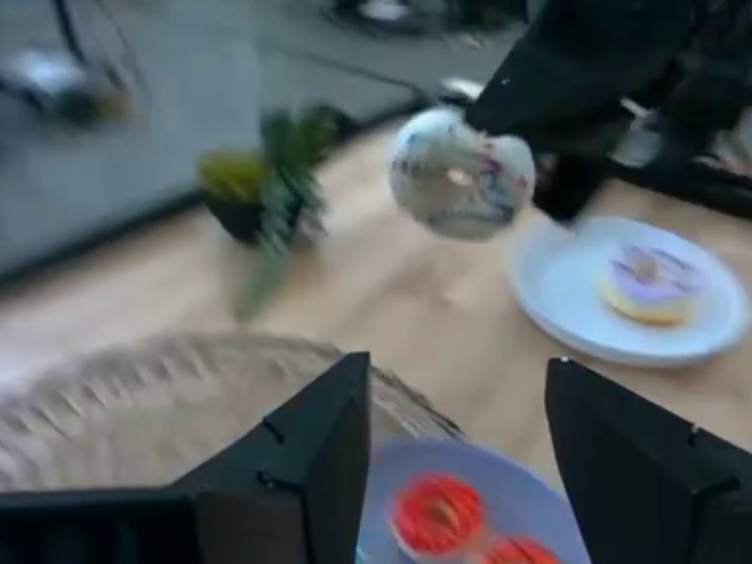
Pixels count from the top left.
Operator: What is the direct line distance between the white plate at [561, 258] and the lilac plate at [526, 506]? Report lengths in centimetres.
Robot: roughly 28.5 centimetres
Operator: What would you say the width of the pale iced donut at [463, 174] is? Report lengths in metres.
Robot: roughly 0.046 metres
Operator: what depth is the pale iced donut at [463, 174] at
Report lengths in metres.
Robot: roughly 0.181 metres
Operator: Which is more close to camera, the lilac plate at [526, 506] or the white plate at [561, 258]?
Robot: the lilac plate
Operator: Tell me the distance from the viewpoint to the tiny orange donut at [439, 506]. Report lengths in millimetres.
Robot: roughly 298 millimetres
